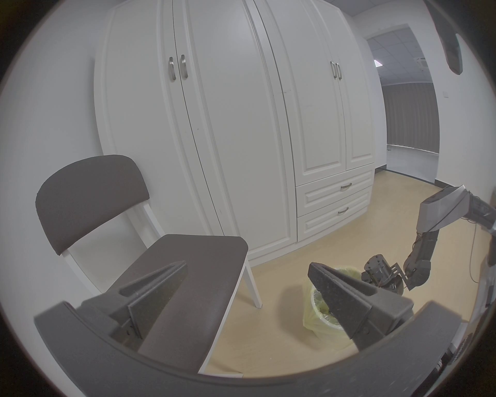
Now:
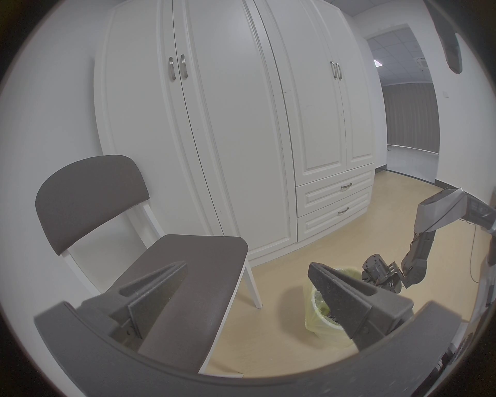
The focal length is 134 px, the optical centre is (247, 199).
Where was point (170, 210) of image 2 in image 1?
[170, 209]
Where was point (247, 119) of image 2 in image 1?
[247, 119]
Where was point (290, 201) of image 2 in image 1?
[290, 201]
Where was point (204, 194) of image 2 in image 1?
[204, 194]
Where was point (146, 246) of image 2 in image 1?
[147, 245]
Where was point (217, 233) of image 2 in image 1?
[217, 233]
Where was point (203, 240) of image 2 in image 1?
[203, 240]
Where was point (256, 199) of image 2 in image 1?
[256, 199]
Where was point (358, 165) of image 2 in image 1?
[358, 165]
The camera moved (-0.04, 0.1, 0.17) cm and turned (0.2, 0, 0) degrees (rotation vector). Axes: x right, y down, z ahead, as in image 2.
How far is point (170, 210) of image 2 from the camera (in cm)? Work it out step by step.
Same point in image 1: (170, 209)
Lens distortion: too large to triangulate
Depth ≈ 52.0 cm
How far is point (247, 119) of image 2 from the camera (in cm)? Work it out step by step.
Same point in image 1: (247, 119)
Lens distortion: too large to triangulate
Depth ≈ 48.1 cm
